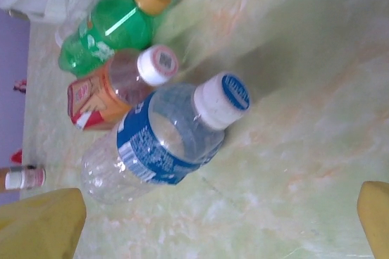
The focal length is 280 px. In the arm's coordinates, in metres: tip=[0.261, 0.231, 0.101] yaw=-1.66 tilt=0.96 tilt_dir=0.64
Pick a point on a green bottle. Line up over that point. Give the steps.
Green bottle: pixel (111, 31)
Going straight down, the gripper lands at: (327, 178)
Gap right in the picture ≈ -0.159 m
Gap up in the picture ≈ 0.124 m
Picture right, in the arm's axes = (cos(yaw), sin(yaw)) = (cos(-1.66), sin(-1.66)) = (-0.089, -0.996)
Picture up, in the arm's axes = (-sin(yaw), cos(yaw)) = (0.996, -0.089)
Move = gap right × picture right + gap up × picture up = -0.159 × (-0.089, -0.996) + 0.124 × (0.996, -0.089) = (0.138, 0.147) m
Goal = tip + move = (0.261, 0.231) + (0.138, 0.147) = (0.399, 0.378) m
Length of the move = √(0.138² + 0.147²) = 0.202 m
Already lined up (within 0.02 m)? 0.202 ≥ 0.02, so no
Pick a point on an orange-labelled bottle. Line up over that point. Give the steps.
Orange-labelled bottle: pixel (108, 92)
Going straight down, the gripper lands at: (327, 178)
Gap right in the picture ≈ -0.151 m
Gap up in the picture ≈ 0.067 m
Picture right, in the arm's axes = (cos(yaw), sin(yaw)) = (cos(-1.66), sin(-1.66)) = (-0.089, -0.996)
Picture up, in the arm's axes = (-sin(yaw), cos(yaw)) = (0.996, -0.089)
Move = gap right × picture right + gap up × picture up = -0.151 × (-0.089, -0.996) + 0.067 × (0.996, -0.089) = (0.080, 0.144) m
Goal = tip + move = (0.261, 0.231) + (0.080, 0.144) = (0.341, 0.375) m
Length of the move = √(0.080² + 0.144²) = 0.165 m
Already lined up (within 0.02 m)? 0.165 ≥ 0.02, so no
